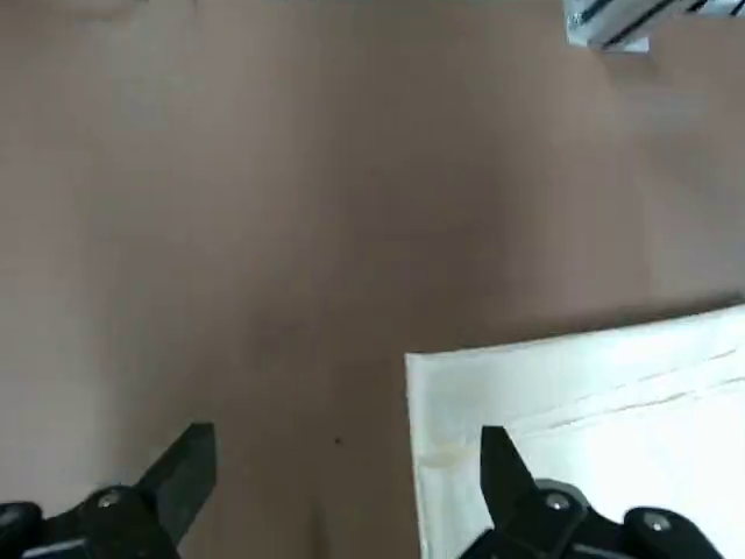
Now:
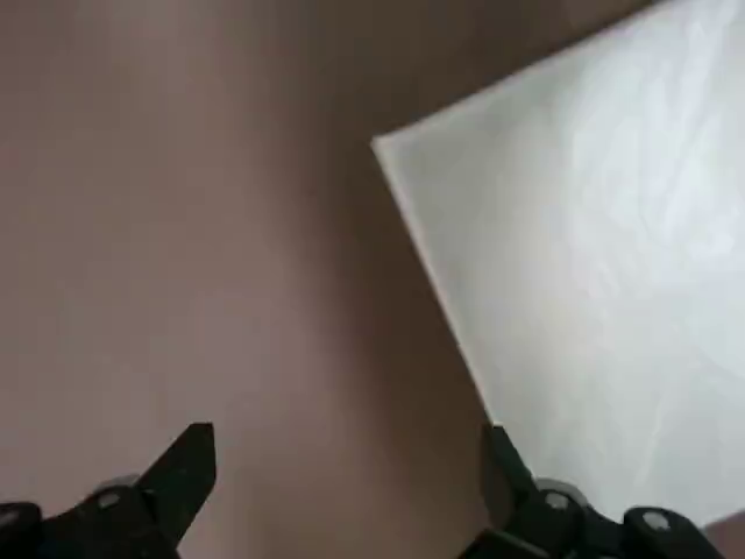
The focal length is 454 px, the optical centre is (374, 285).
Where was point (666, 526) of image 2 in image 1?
on the gripper
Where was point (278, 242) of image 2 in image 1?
[275, 500]
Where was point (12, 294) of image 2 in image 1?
out of view
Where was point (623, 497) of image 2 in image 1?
out of view
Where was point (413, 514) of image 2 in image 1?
out of view
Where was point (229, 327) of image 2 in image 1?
out of view
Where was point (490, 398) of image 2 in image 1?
out of view
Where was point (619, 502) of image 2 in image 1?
out of view
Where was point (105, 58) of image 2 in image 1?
[94, 200]
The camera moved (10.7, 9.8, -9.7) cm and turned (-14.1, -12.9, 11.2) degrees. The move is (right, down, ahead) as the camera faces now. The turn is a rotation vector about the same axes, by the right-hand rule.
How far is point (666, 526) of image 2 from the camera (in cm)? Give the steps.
Match in image 1: it moves with the camera, so can't triangulate
Depth ~ 8.7 cm
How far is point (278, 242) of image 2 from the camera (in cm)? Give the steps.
Match in image 1: (275, 500)
Lens distortion: small
Without the rotation = (275, 500) rotated by (14.1, 12.9, -11.2) degrees = (411, 377)
Parallax in y = 377 - 242 = 135 px
Pixels from centre = 377 - 285 = 92 px
Depth = (focal length * move down - pixels from centre * move ahead) / parallax = (454 * 9.8 - 92 * (-9.7)) / 135 = (4449.2 - (-892.4)) / 135 = 5341.6 / 135 = 39.6 cm
